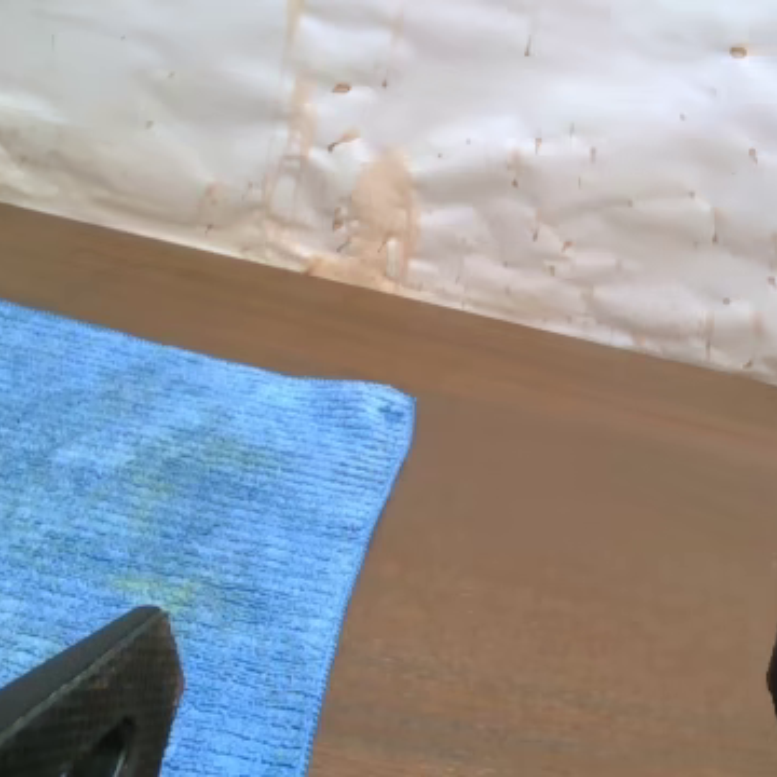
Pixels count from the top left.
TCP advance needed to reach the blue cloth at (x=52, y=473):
20.2 centimetres
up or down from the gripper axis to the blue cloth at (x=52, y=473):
down
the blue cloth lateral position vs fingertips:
21.1 centimetres to the left
